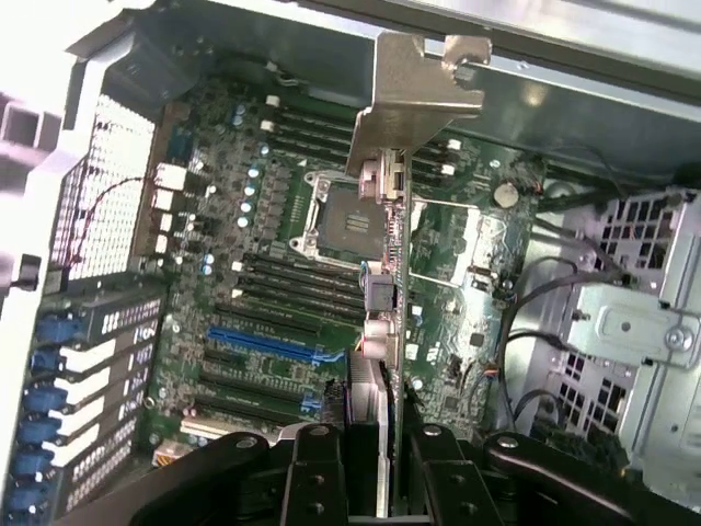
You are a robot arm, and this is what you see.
Could you work out the distance between the empty CPU socket at 353,219 and the point at 195,132? Straight line: 14.9cm.
I need to know which is nearer the camera, the empty CPU socket at 353,219 or the point at 539,124. The point at 539,124 is closer.
At what distance from the camera does the point at 156,301 appear? Approximately 34.2cm.
what is distance of the point at 615,60 to the camera Somewhere near 20.6cm.
For this image, determine the depth of the green motherboard at 220,297. The depth is 36.3cm.
